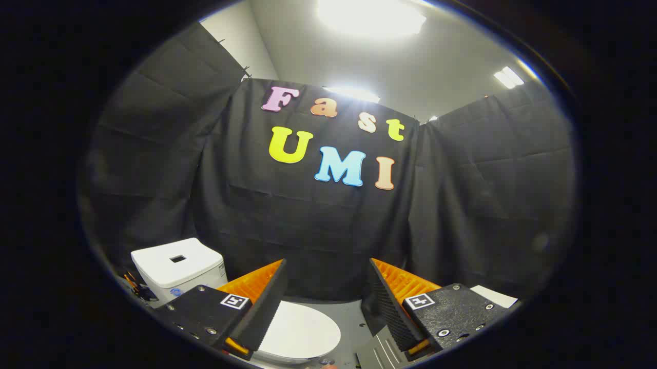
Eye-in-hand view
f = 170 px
(1) How far does point (260, 176) lie from the point of view of this shot? Give it in inches.
Solution: 45.1 inches
(2) Measure point (343, 75) to point (270, 202), straight line. Give it in inches.
Solution: 119.6 inches
(3) What is the distance between point (343, 270) and point (260, 176), measured point to point? Give it in inches.
Solution: 40.6 inches
(4) Which is the far one, point (343, 270) or point (199, 247)?
Solution: point (343, 270)
(5) How far back from the lens is point (343, 75)? Give it in inches.
Solution: 97.7 inches
